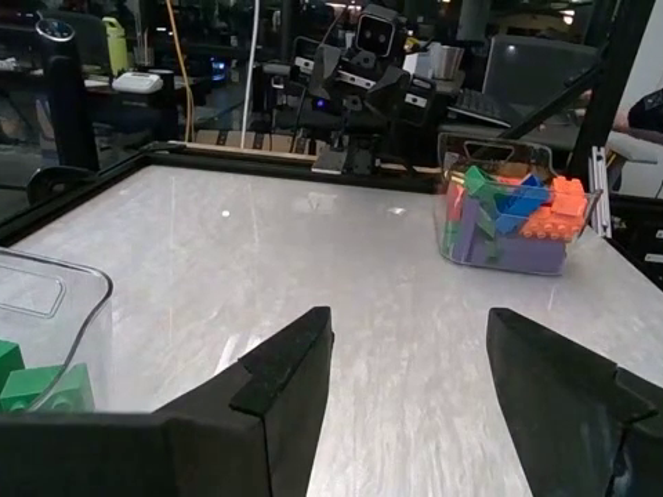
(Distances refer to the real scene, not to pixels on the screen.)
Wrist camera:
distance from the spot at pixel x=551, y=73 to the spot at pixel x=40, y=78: 2214 mm.
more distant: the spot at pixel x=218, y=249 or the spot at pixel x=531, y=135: The spot at pixel x=531, y=135.
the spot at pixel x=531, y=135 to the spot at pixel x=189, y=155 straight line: 697 mm.
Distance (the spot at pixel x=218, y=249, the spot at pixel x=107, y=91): 1778 mm.
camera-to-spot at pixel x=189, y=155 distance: 799 mm.
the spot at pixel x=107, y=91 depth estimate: 1945 mm.
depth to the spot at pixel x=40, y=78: 1986 mm.
